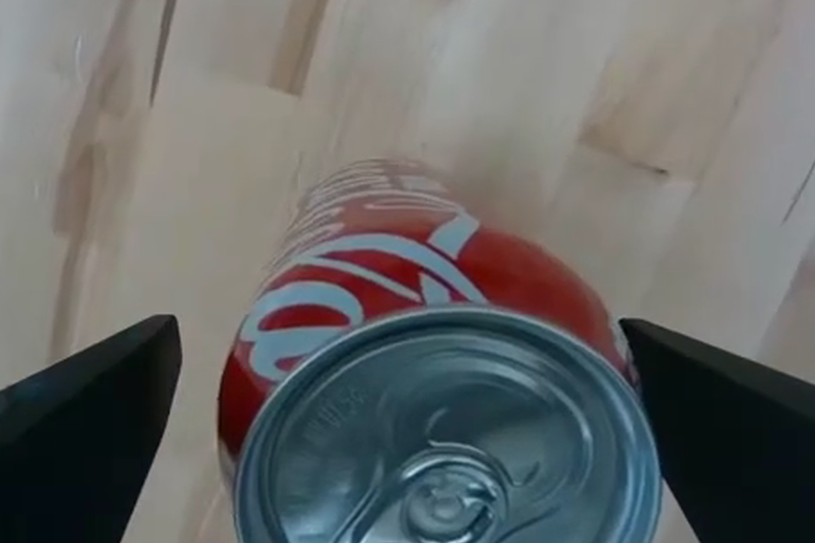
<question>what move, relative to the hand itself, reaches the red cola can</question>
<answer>Right by 0.4 centimeters; down by 0.5 centimeters; back by 1.9 centimeters.</answer>
